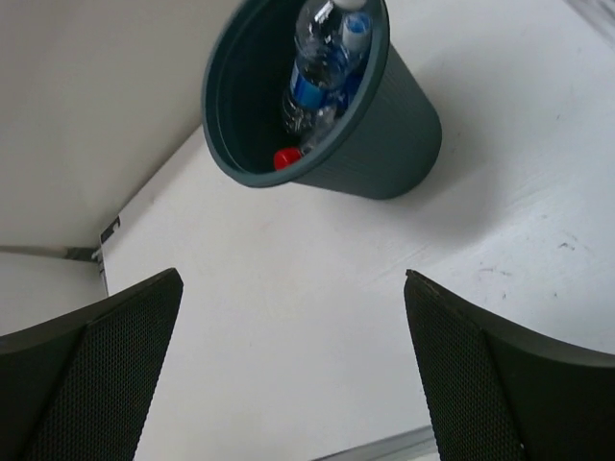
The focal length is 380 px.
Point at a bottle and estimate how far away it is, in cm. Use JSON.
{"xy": [321, 69], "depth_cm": 37.7}
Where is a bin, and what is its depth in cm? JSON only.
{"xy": [381, 149], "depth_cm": 39.5}
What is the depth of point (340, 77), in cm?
38.1
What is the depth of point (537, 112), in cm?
44.0
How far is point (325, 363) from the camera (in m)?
0.58
